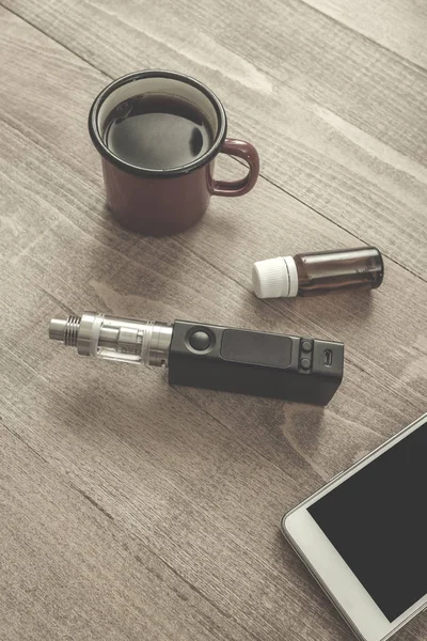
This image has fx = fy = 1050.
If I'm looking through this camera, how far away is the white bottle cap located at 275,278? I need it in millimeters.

Roughly 573 millimeters from the viewpoint.

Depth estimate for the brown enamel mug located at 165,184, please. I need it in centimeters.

54.3 centimeters, roughly.

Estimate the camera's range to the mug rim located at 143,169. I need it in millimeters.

About 531 millimeters.

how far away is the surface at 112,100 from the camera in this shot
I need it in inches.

21.9 inches from the camera.

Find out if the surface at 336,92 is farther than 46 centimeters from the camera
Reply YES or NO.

YES

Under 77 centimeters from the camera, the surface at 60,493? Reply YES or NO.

YES

